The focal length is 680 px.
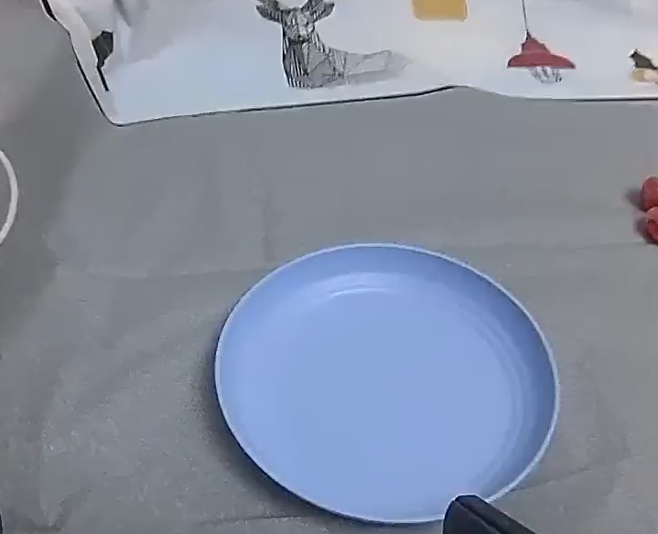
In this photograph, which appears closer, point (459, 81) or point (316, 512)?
point (316, 512)

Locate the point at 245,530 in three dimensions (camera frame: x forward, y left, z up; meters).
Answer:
(0.328, 0.041, -0.135)

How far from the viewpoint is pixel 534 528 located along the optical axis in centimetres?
33.5

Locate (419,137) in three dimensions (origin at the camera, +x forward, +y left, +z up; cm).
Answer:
(58.4, -8.0, 11.3)

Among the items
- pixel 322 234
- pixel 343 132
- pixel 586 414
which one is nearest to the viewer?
pixel 586 414

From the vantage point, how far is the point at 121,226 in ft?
1.600

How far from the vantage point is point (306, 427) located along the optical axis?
1.209 ft

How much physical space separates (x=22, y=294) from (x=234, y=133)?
0.265m

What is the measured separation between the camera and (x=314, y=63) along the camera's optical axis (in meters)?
0.655

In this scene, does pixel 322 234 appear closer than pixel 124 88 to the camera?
Yes

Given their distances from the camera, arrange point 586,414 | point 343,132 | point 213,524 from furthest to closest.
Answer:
point 343,132
point 586,414
point 213,524

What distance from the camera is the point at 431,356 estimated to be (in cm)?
40.8

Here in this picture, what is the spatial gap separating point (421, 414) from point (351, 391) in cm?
4.3

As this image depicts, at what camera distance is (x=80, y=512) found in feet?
1.049

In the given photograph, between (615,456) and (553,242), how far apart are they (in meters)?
0.182

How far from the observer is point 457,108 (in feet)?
2.020

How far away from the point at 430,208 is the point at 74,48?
0.321 metres

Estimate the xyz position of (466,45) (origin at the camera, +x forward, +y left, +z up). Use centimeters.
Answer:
(68.8, -15.0, 23.5)

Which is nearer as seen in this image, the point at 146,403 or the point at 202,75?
the point at 146,403

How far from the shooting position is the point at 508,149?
57.8 centimetres

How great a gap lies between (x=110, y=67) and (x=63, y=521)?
0.448 m

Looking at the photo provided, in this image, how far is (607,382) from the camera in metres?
0.405

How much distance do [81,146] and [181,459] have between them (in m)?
0.286
